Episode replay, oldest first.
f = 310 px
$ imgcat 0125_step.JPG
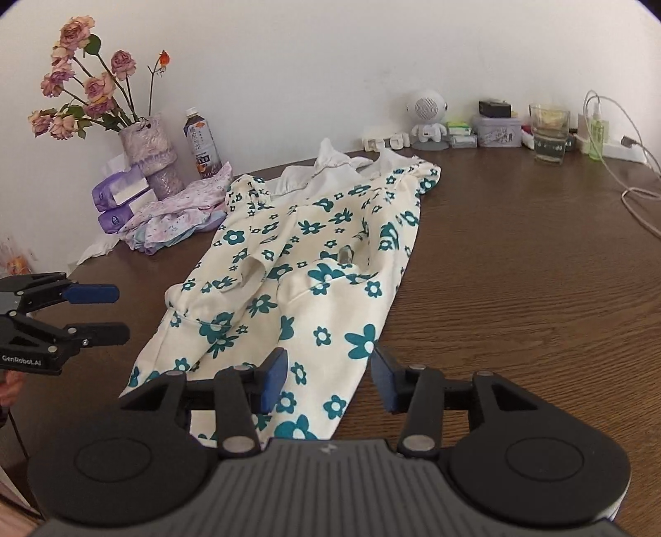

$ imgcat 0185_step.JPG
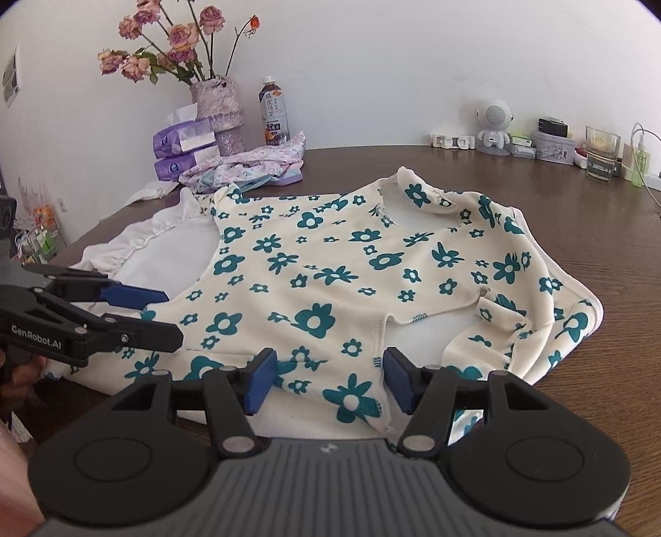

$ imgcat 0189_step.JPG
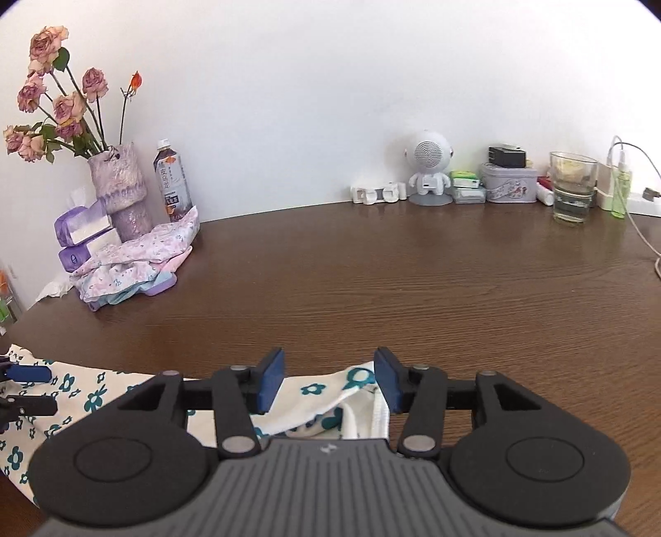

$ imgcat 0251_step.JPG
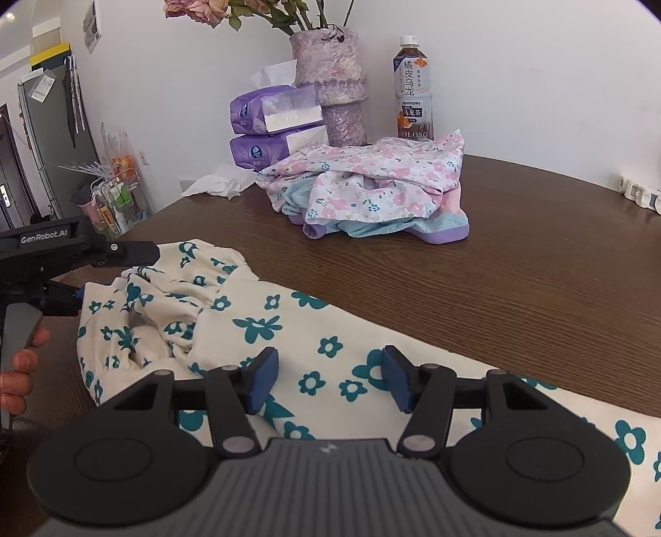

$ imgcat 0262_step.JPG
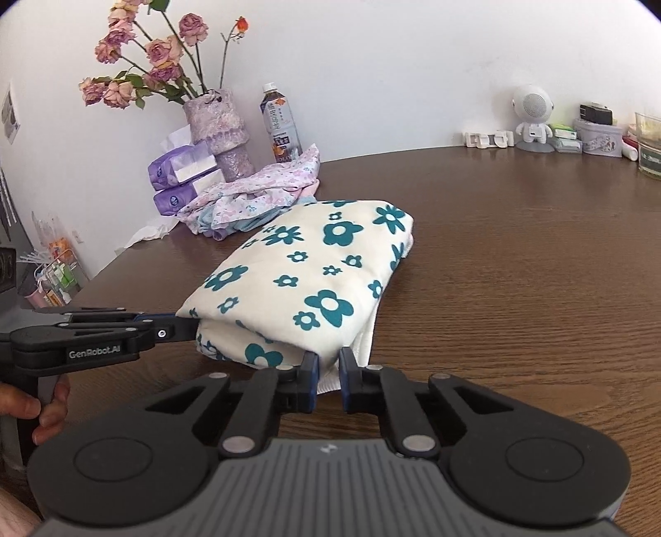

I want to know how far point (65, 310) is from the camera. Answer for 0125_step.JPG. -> Roughly 16.6 inches.
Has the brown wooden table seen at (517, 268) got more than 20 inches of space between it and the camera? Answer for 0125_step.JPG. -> No.
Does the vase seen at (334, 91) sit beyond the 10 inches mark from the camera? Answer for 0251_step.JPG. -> Yes.
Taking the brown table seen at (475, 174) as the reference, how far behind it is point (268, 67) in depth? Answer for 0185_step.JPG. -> Roughly 7.8 inches.
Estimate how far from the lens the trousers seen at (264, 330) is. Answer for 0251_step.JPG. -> Roughly 7.3 inches.
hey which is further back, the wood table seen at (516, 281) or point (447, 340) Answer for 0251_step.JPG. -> The wood table seen at (516, 281).
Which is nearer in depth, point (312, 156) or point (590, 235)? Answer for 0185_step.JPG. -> Point (590, 235).
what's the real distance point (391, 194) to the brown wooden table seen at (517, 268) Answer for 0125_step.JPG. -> Roughly 7.0 inches.
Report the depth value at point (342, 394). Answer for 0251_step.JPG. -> Roughly 5.8 inches.
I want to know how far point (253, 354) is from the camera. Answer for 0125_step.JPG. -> Roughly 9.3 inches.
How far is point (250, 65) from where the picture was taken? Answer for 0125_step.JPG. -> Roughly 22.8 inches.
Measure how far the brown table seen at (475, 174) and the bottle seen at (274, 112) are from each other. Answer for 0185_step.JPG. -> Roughly 19.7 inches.
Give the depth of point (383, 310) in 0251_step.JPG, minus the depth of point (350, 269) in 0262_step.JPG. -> 1.2 inches.
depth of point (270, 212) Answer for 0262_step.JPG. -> Roughly 16.5 inches.
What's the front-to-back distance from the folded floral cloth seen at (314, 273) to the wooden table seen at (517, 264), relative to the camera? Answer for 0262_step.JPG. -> Roughly 2.1 inches.
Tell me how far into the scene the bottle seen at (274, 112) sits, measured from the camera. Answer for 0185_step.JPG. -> Roughly 26.6 inches.
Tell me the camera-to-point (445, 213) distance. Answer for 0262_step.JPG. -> Roughly 12.9 inches.
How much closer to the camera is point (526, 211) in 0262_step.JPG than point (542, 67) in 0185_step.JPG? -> 7.3 inches.
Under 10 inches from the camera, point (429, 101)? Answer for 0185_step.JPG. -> No.
